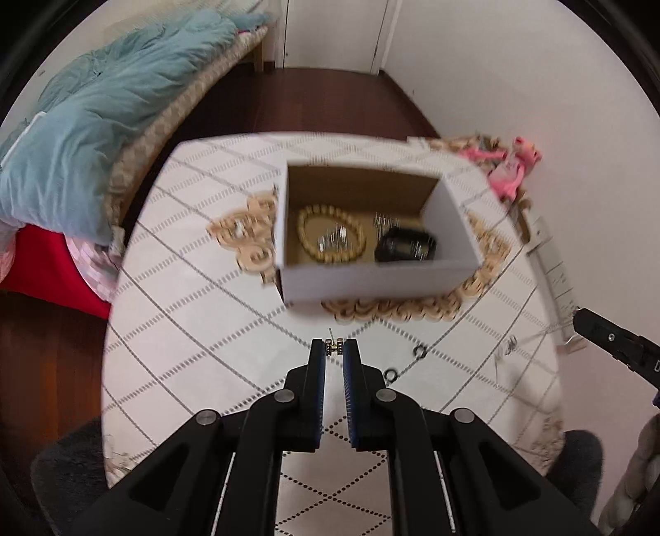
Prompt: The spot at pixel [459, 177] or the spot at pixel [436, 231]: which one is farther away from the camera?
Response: spot at pixel [459, 177]

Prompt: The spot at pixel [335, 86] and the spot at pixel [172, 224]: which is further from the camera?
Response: spot at pixel [335, 86]

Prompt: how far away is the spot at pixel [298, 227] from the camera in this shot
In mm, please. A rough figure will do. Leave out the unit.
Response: 268

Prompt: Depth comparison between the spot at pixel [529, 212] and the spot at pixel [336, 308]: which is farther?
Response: spot at pixel [529, 212]

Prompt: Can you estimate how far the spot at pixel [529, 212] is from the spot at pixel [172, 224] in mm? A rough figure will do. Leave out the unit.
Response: 969

